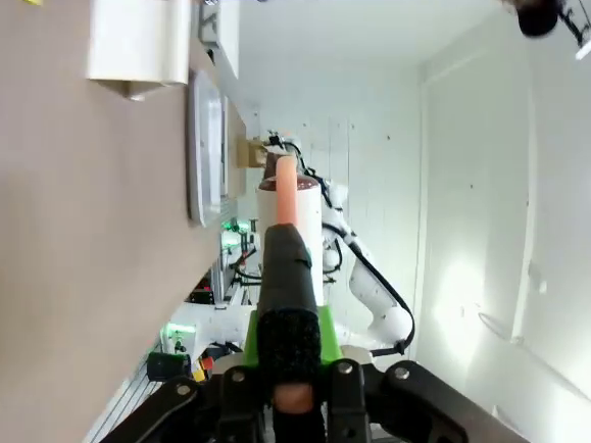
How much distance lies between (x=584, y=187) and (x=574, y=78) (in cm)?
63.5

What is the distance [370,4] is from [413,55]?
103.7cm

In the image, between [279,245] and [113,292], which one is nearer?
[279,245]

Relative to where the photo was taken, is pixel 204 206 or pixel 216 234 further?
pixel 216 234

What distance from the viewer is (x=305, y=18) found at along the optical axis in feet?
10.285

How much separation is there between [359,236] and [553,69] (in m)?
2.771

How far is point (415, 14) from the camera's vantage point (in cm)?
274.8

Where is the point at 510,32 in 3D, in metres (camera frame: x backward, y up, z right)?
(-2.092, 1.378, 1.545)

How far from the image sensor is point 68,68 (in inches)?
11.07

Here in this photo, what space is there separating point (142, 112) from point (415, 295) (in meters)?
4.130

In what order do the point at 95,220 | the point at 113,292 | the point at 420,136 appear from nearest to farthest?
the point at 95,220 → the point at 113,292 → the point at 420,136

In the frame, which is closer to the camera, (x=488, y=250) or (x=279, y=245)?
(x=279, y=245)

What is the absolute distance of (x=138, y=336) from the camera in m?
0.460

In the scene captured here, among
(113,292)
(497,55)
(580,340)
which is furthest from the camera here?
(497,55)

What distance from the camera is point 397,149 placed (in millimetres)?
3991

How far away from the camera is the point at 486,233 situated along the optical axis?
2646 mm

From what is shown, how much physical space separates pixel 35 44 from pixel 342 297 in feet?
12.727

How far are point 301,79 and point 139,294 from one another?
152.68 inches

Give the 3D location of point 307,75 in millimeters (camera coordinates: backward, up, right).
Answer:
(-3937, 1655, 139)

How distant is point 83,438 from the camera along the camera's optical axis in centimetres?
27.3

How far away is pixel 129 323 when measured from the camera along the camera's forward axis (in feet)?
1.413

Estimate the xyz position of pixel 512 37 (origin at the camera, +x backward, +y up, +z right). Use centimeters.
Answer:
(-207.8, 132.8, 154.4)

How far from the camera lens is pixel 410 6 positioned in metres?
2.636
